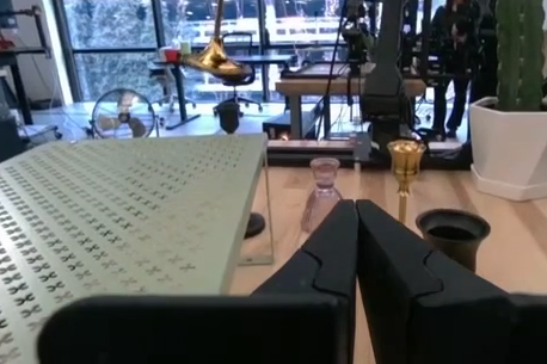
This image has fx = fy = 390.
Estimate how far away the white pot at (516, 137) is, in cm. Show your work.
True size ≈ 14.0 cm
Edges: (517, 200), (519, 112)
Apparent size = √((519 − 517)² + (200 − 112)²) = 88 px
Depth = focal length × true size / apparent size = 390 × 14.0 / 88 = 62.0 cm
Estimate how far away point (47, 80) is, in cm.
459.8
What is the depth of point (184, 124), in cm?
447.0
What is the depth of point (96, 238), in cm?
23.0
